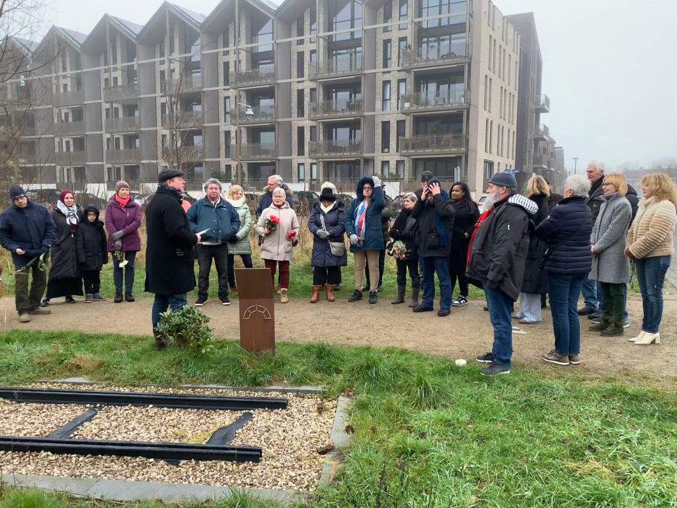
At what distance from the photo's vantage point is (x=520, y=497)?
329 centimetres

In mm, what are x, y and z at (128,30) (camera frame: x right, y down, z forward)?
(-20113, -21443, 50469)

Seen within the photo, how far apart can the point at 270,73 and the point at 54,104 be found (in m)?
25.1

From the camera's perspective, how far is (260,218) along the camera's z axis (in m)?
9.19

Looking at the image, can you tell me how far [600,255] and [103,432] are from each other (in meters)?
6.31

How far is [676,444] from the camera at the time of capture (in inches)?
149

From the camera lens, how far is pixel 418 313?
8.46 meters

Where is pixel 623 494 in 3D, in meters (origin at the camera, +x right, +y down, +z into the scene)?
(1.70, 1.44, 3.15)

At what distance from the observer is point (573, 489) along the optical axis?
3.27 meters

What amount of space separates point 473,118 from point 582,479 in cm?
3728

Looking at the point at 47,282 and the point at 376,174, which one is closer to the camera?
the point at 47,282

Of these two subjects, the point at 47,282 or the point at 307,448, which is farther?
the point at 47,282

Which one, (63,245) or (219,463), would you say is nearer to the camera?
(219,463)

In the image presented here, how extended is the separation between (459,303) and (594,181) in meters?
2.89

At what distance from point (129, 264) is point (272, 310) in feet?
15.5

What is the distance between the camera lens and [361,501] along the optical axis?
3260mm

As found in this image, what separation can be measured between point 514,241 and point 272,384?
291 cm

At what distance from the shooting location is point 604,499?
125 inches

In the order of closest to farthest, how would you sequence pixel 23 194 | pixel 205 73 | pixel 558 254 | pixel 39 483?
pixel 39 483
pixel 558 254
pixel 23 194
pixel 205 73

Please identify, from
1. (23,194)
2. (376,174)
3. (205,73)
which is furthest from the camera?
(205,73)

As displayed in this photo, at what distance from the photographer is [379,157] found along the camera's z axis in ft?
135

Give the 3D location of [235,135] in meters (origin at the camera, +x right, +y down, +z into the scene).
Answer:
(-9.31, -10.74, 47.69)

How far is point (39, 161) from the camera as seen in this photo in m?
23.2
